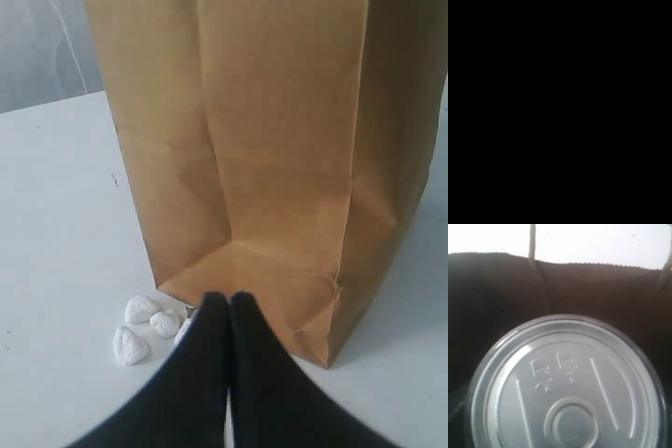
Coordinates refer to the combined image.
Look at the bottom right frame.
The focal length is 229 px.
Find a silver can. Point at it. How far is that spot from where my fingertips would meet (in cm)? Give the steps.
Where the fingertips would meet: at (563, 387), depth ≈ 12.0 cm
Silver can: at (567, 388), depth ≈ 8.5 cm
Forward = object depth − fingertip depth = 8.5 − 12.0 = -3.5 cm
Right of the fingertips ≈ 0.2 cm
Down from the fingertips ≈ -0.9 cm
Straight-line distance = √(forward² + right² + down²) = √((-3.5)² + 0.2² + (-0.9)²) = 3.6 cm
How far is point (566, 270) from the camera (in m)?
0.131
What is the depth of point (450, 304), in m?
0.155
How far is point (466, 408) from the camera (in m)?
0.081
